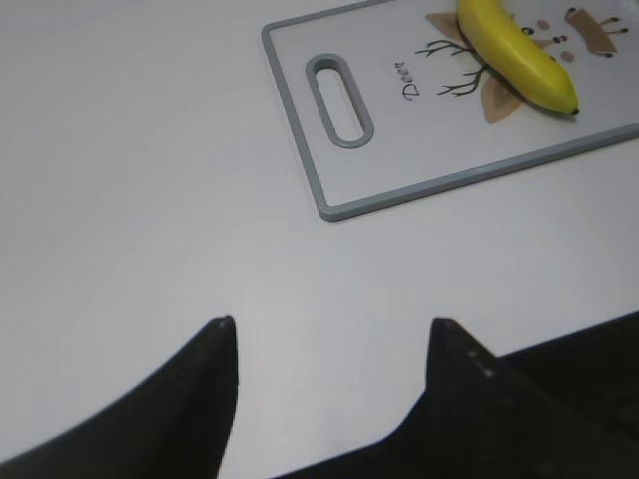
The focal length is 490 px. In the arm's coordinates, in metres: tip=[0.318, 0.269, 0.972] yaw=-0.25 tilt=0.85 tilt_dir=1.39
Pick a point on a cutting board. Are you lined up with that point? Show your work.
Cutting board: pixel (435, 135)
Going straight down, the gripper lands at: (347, 429)
Error right in the image ≈ 0.076 m
Error up in the image ≈ 0.226 m
Image right, in the arm's axes = (cos(yaw), sin(yaw)) = (cos(-0.25), sin(-0.25)) = (0.969, -0.247)
Image up, in the arm's axes = (-sin(yaw), cos(yaw)) = (0.247, 0.969)
Move = error right · image right + error up · image up = 0.076 · (0.969, -0.247) + 0.226 · (0.247, 0.969) = (0.129, 0.200) m
Target = tip + move = (0.318, 0.269) + (0.129, 0.200) = (0.447, 0.469) m
Length of the move = √(0.129² + 0.200²) = 0.238 m
Lined up (within 0.02 m)? 0.238 ≥ 0.02, so no
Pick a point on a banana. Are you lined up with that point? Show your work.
Banana: pixel (493, 34)
Going straight down, the gripper lands at: (347, 429)
Error right in the image ≈ 0.127 m
Error up in the image ≈ 0.306 m
Image right, in the arm's axes = (cos(yaw), sin(yaw)) = (cos(-0.25), sin(-0.25)) = (0.969, -0.247)
Image up, in the arm's axes = (-sin(yaw), cos(yaw)) = (0.247, 0.969)
Move = error right · image right + error up · image up = 0.127 · (0.969, -0.247) + 0.306 · (0.247, 0.969) = (0.199, 0.265) m
Target = tip + move = (0.318, 0.269) + (0.199, 0.265) = (0.517, 0.534) m
Length of the move = √(0.199² + 0.265²) = 0.331 m
Lined up (within 0.02 m)? 0.331 ≥ 0.02, so no
